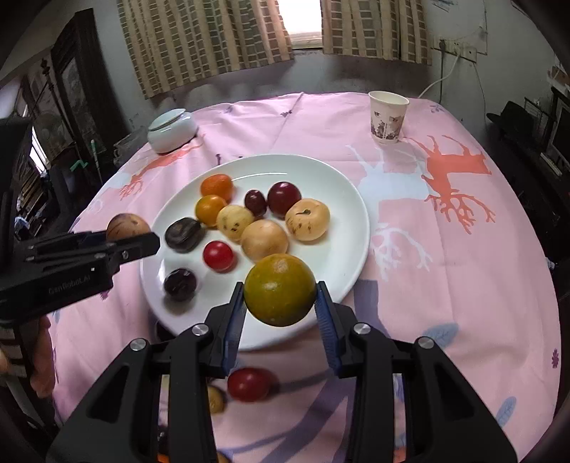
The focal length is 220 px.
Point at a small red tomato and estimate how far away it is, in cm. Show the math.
Pixel: (218, 256)
Endpoints: (205, 246), (232, 265)
Apparent size = √((232 - 205)² + (265 - 246)²) = 33 px
True size ≈ 3.3 cm
Depth = focal length × true size / apparent size = 220 × 3.3 / 33 = 22.0 cm
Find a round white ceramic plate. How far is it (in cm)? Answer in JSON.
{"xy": [337, 256], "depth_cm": 20.5}
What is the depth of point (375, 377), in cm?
4.8
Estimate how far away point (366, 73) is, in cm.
76.9
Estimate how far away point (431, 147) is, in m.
0.299
